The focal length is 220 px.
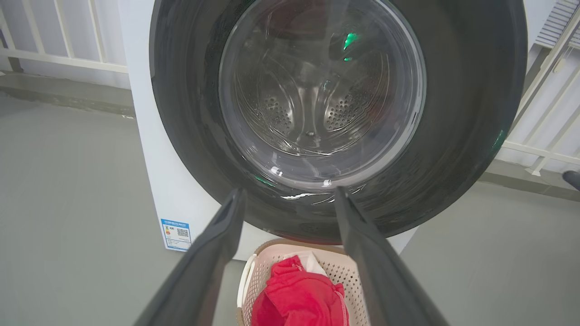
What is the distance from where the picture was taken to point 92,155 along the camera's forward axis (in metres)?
0.779

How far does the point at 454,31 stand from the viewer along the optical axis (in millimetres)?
265

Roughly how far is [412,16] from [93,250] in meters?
0.806

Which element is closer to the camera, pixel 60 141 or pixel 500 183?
pixel 60 141

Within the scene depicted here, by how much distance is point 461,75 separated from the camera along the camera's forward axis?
0.934 feet

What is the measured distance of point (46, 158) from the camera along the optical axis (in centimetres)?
71.3

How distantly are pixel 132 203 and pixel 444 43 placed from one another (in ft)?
2.736

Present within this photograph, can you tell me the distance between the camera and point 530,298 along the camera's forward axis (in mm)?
754

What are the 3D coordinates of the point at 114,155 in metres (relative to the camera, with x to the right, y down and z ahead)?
(-0.662, -0.067, 0.812)

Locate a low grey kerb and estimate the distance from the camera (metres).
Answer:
(67, 97), 0.956 metres

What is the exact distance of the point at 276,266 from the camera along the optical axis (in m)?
0.536

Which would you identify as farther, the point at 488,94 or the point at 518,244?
the point at 518,244

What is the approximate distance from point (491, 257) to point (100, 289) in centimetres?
134.5

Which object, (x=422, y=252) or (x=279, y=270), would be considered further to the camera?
(x=422, y=252)

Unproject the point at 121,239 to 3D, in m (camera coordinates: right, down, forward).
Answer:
(-0.449, 0.178, 0.572)

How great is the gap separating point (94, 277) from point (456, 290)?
104.7 cm

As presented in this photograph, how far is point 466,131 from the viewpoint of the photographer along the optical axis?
30.3 cm

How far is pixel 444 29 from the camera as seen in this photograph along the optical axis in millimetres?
270
